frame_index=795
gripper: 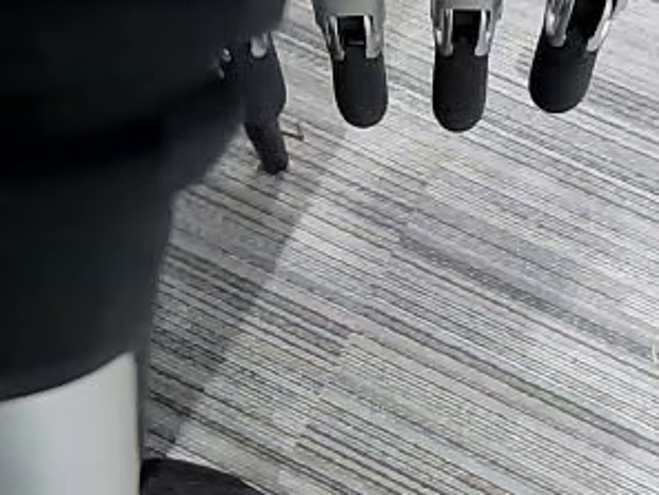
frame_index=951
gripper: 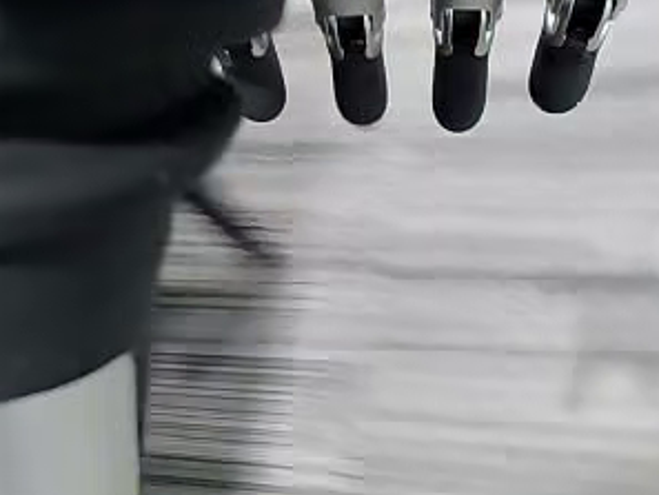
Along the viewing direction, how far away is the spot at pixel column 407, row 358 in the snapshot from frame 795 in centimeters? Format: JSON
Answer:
{"estimate_cm": 56.6}
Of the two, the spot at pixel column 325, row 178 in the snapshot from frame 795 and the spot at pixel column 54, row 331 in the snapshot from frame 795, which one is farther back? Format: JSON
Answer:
{"estimate": "spot at pixel column 325, row 178 in the snapshot from frame 795"}
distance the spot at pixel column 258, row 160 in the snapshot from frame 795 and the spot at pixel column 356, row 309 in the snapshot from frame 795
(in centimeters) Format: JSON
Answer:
{"estimate_cm": 16.5}
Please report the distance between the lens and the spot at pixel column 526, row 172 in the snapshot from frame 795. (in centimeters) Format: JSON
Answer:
{"estimate_cm": 60.4}
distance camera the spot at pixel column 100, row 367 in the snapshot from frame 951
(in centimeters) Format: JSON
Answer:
{"estimate_cm": 7.7}
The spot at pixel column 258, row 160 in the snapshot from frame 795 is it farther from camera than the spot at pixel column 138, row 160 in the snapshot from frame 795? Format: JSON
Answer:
{"estimate": true}
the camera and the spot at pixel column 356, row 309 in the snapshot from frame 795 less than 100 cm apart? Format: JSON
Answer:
{"estimate": true}
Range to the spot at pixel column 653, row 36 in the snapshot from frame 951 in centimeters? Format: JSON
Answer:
{"estimate_cm": 67.1}
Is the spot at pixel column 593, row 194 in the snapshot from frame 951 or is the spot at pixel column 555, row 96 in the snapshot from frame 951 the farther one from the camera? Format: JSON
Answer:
{"estimate": "spot at pixel column 593, row 194 in the snapshot from frame 951"}
